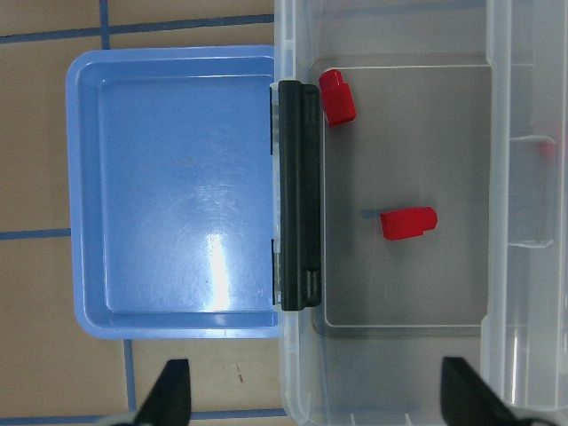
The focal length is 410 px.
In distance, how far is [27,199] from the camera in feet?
1.674

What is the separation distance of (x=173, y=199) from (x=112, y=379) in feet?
0.786

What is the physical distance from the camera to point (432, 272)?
0.492m

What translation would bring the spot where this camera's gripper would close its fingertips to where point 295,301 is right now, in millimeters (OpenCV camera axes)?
(-5, 11, 161)

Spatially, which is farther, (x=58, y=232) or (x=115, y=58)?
(x=58, y=232)

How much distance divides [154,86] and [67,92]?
100mm

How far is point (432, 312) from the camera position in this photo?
494 mm

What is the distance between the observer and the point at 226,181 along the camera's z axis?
1.633 feet

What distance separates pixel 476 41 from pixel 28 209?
57.9cm

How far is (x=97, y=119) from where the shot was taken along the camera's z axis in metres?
0.499

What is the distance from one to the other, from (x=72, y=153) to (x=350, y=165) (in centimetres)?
32.7

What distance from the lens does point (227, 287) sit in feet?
1.649

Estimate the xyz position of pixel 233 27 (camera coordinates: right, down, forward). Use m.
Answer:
(-0.065, -0.222, 0.493)

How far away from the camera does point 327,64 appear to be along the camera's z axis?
48.8cm

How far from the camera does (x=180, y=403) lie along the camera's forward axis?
132 mm

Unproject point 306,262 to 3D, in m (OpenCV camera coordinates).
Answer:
(0.015, 0.039, 0.325)

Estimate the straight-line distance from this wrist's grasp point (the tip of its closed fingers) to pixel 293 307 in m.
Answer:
0.161

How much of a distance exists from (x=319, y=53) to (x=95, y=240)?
1.147 feet

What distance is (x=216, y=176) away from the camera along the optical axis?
0.498 m

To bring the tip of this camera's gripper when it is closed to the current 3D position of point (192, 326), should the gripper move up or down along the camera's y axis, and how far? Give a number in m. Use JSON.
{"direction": "down", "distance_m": 0.076}

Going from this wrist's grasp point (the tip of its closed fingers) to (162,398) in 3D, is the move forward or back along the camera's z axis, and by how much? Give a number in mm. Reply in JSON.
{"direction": "back", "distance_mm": 45}

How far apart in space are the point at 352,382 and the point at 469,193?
26.9cm

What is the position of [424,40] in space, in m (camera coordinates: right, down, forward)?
(0.161, -0.203, 0.483)
